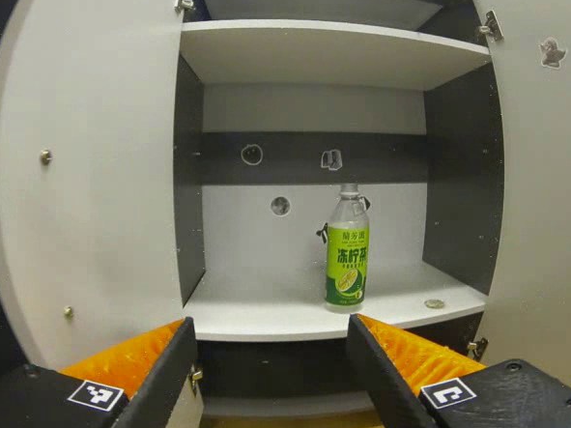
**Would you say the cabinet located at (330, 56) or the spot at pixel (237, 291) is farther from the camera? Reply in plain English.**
Of the pair the cabinet located at (330, 56) and the spot at pixel (237, 291), the one farther out is the spot at pixel (237, 291).

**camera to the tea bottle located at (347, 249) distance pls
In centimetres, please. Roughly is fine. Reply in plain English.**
The z-distance from the camera to the tea bottle located at (347, 249) is 42 cm.

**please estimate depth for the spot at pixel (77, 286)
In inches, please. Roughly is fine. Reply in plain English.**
In this image, the depth of the spot at pixel (77, 286) is roughly 6 in.

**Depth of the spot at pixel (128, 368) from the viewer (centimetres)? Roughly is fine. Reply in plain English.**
The estimated depth of the spot at pixel (128, 368) from the camera is 10 cm.

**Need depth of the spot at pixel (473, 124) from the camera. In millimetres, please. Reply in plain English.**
Relative to the camera, the spot at pixel (473, 124) sits at a depth of 443 mm.

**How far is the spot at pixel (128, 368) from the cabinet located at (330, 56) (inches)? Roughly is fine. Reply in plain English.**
The cabinet located at (330, 56) lies at a distance from the spot at pixel (128, 368) of about 19 in.

